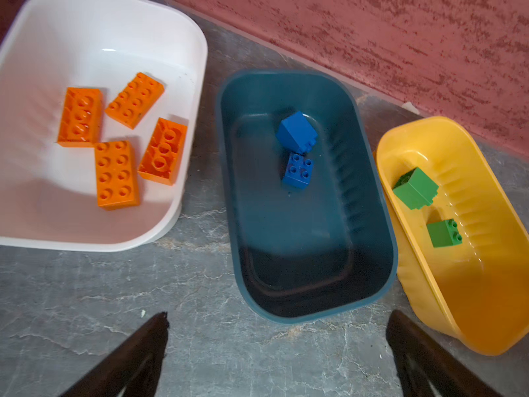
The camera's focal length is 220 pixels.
Is the x-value of the green brick seen at (442,230) larger than that of the orange lego seen at (135,100) in the image? Answer: yes
Suppose a pointer is wrongly resting on the orange oblong brick seen at (80,124) instead of the green brick seen at (442,230). To fix it, should it slide left or right in the picture? Answer: right
With 12 o'clock as straight ahead, which is closer to the direction of the orange oblong brick seen at (80,124) for a viewer at the camera looking where it looks: 3 o'clock or 9 o'clock? Answer: 9 o'clock
